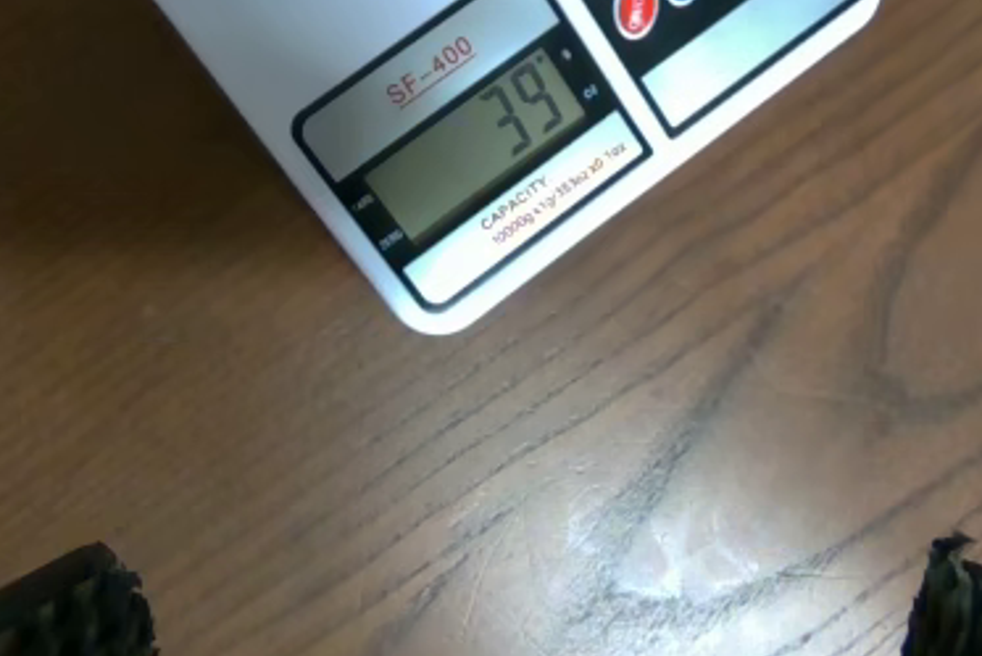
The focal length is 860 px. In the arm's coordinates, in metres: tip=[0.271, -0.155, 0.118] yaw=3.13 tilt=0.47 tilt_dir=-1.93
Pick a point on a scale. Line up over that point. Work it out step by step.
Scale: at (488, 14)
Where the gripper would land: (444, 431)
Offset right in the image ≈ 0.008 m
Offset up in the image ≈ 0.099 m
Image right, in the arm's axes = (cos(yaw), sin(yaw)) = (cos(3.13), sin(3.13)) = (-1.000, 0.012)
Image up, in the arm's axes = (-sin(yaw), cos(yaw)) = (-0.012, -1.000)
Move = offset right × image right + offset up × image up = 0.008 × (-1.000, 0.012) + 0.099 × (-0.012, -1.000) = (-0.009, -0.099) m
New position = tip + move = (0.271, -0.155) + (-0.009, -0.099) = (0.262, -0.254) m
Distance to move = √((-0.009)² + (-0.099)²) = 0.099 m
Lined up to begin with (within 0.02 m)? 0.099 ≥ 0.02, so no
